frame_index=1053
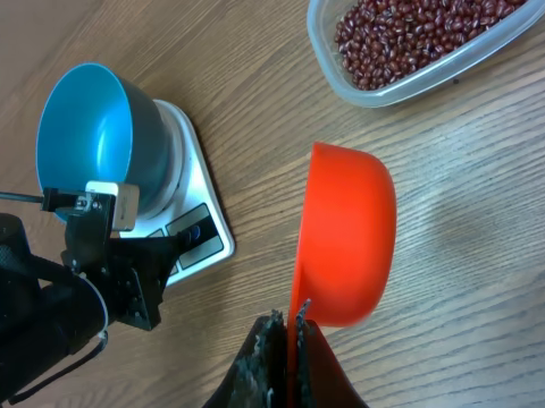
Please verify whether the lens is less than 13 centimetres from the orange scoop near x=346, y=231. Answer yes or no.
yes
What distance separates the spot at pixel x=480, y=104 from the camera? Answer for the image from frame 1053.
28.0 centimetres
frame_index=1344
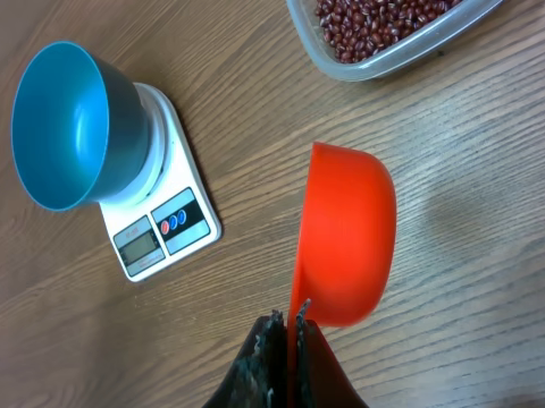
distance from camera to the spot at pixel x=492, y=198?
26.6 centimetres
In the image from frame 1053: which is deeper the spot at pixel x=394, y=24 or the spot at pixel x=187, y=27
the spot at pixel x=187, y=27
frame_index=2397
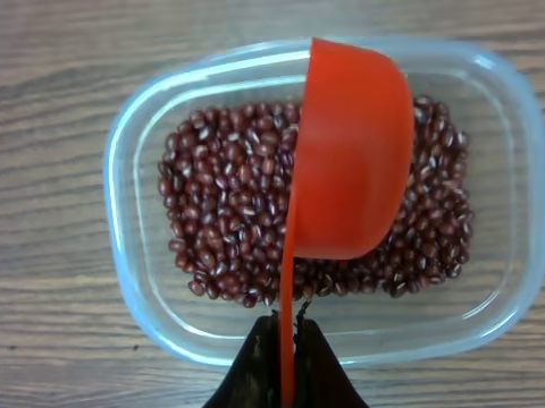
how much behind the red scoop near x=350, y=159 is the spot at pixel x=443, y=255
6.8 centimetres
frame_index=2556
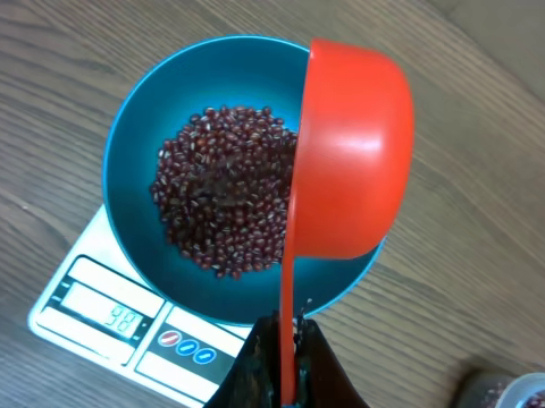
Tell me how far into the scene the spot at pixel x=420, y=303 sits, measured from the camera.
33.6 centimetres
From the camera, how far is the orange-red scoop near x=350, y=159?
9.2 centimetres
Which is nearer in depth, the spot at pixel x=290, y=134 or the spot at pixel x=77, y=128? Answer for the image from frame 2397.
the spot at pixel x=290, y=134
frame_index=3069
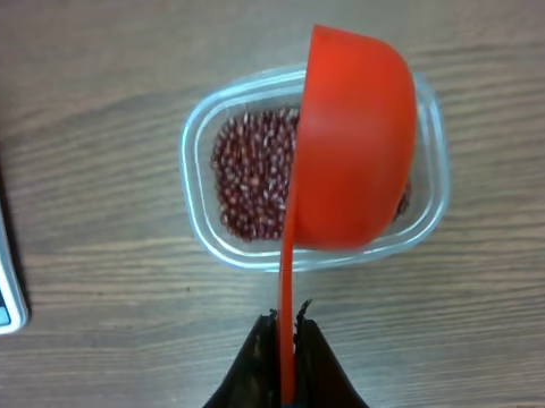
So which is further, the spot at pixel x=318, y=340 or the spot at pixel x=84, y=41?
the spot at pixel x=84, y=41
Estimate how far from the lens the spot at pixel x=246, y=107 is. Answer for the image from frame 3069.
24.3 centimetres
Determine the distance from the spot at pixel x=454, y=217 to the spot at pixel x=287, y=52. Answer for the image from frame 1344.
21.7 centimetres
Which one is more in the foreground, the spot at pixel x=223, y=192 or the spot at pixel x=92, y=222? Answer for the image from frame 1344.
the spot at pixel x=223, y=192
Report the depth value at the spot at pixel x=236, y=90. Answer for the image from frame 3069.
22.0 centimetres
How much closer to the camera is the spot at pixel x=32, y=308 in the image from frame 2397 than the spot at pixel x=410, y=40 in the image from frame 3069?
4.3 centimetres
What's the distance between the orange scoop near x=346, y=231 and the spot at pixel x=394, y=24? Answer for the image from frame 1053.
23.5 centimetres
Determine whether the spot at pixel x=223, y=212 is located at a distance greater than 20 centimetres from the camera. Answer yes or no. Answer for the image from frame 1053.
yes
